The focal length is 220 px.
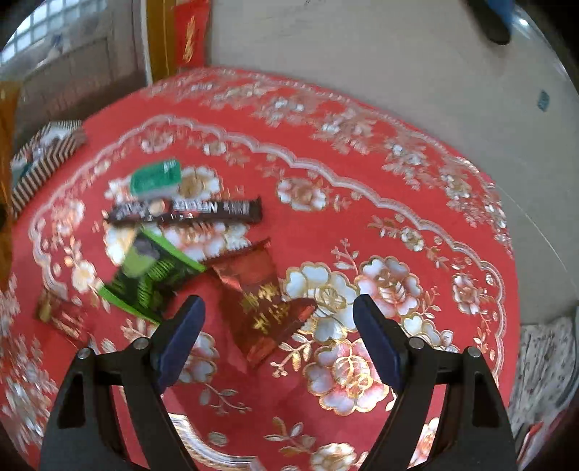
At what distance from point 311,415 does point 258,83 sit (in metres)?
0.529

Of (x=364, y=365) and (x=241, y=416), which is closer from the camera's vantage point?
(x=241, y=416)

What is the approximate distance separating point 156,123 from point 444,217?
0.421 metres

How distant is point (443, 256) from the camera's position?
181mm

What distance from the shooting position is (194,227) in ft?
0.574

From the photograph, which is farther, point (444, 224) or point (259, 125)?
point (259, 125)

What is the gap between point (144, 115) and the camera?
0.291m

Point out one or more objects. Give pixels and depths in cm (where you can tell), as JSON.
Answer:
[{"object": "round table", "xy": [416, 203], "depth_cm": 22.1}, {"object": "green snack packet", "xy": [148, 272], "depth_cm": 12.3}, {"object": "green mint pack", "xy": [156, 178], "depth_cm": 18.1}, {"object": "dark Nescafe stick", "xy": [185, 212], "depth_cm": 17.1}, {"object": "red foil packet", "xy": [262, 294]}]

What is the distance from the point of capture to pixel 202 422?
9.5 cm

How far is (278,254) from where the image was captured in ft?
0.553

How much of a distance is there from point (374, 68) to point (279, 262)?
453mm

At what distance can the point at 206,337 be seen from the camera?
0.421 feet

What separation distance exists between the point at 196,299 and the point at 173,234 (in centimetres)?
8.7

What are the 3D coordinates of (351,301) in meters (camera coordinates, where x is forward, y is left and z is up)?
(0.151, -0.054, -0.047)

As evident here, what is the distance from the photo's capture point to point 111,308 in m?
0.127

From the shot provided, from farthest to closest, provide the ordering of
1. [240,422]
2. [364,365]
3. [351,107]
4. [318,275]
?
[351,107]
[318,275]
[364,365]
[240,422]

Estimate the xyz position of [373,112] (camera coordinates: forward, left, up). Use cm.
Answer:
(36.3, -19.1, 24.8)

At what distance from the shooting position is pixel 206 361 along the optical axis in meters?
0.120
